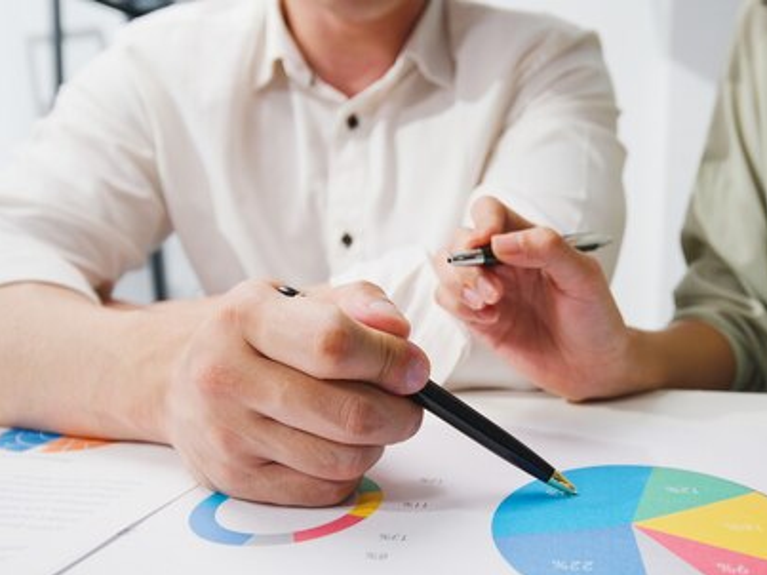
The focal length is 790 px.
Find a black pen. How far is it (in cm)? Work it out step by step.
Position in the image: (478, 427)
Endpoints: (276, 286), (573, 492)
Span in pixels = sqrt((573 - 276)**2 + (492 - 286)**2) = 361 px
True span ~ 12.5 cm
Depth = focal length * true span / span in pixels = 790 * 12.5 / 361 = 27.4 cm
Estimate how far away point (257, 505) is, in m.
0.270
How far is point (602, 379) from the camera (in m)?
0.374
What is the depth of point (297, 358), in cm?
25.0
